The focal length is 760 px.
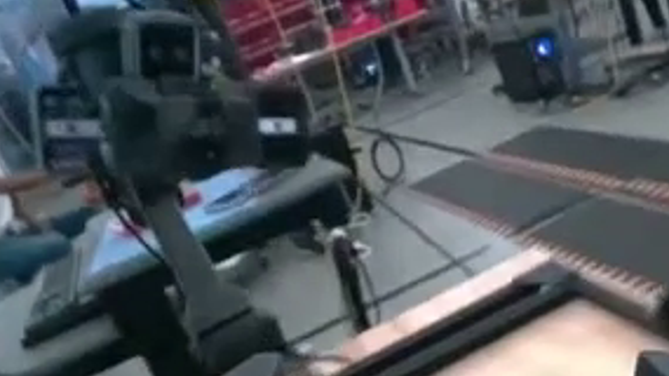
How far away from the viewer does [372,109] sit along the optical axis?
5868 millimetres

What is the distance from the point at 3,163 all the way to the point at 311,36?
2418 mm

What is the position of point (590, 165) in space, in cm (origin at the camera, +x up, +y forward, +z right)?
(11.6, 398.3, 136.1)

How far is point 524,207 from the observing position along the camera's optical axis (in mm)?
3756

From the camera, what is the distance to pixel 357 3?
558.6 centimetres

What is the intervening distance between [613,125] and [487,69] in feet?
5.940

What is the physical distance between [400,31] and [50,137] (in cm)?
536.2

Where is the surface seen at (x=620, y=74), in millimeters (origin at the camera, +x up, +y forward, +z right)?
(759, 5063, 1923)

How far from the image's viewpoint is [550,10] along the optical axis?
204.82 inches

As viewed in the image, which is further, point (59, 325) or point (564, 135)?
point (564, 135)

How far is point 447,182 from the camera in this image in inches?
184.29

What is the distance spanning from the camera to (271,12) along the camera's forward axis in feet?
18.130

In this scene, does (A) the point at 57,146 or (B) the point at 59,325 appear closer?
(A) the point at 57,146

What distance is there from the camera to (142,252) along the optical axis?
1.178m

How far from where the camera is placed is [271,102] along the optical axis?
57.3 centimetres

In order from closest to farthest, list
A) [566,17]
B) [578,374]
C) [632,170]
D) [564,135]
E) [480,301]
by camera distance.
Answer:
[578,374]
[480,301]
[632,170]
[564,135]
[566,17]

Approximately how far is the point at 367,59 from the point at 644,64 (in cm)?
196.6

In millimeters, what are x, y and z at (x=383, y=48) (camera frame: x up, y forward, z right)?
(1028, 5779, 379)

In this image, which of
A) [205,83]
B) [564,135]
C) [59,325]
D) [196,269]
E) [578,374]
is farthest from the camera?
[564,135]

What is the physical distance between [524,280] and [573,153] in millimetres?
3557

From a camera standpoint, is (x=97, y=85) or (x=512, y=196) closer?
(x=97, y=85)

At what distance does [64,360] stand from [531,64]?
4672 millimetres

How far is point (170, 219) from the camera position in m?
0.788
